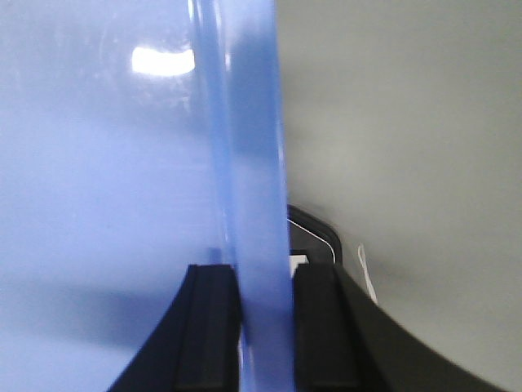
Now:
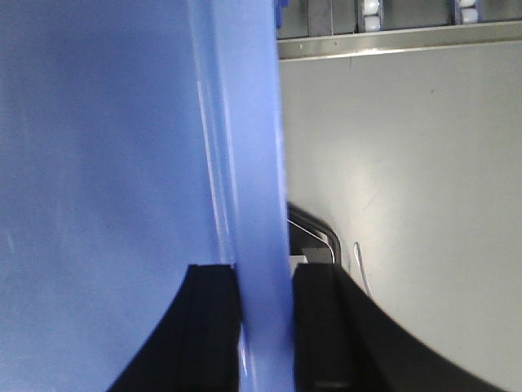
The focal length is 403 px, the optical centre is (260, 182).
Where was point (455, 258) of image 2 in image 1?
[456, 259]
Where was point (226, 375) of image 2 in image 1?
on the gripper
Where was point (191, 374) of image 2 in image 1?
on the gripper
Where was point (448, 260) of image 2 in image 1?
[449, 261]
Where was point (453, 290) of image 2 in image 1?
[455, 291]
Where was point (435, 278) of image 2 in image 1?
[436, 280]
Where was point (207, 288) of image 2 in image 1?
on the gripper
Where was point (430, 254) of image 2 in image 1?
[431, 255]
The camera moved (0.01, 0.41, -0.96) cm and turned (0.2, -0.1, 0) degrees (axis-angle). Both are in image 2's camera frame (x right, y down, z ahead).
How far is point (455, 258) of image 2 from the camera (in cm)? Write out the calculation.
Match in image 1: (456, 259)
Lens distortion: small
Corrected for the turn = (456, 259) rotated by (-0.2, 0.1, 0) degrees = (457, 261)
Shift in y = 261 - 258 = 3 px, too small to triangulate
Depth by eye: about 95.2 cm
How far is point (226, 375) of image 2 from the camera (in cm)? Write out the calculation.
Match in image 1: it moves with the camera, so can't triangulate
Depth by eye: about 7.2 cm
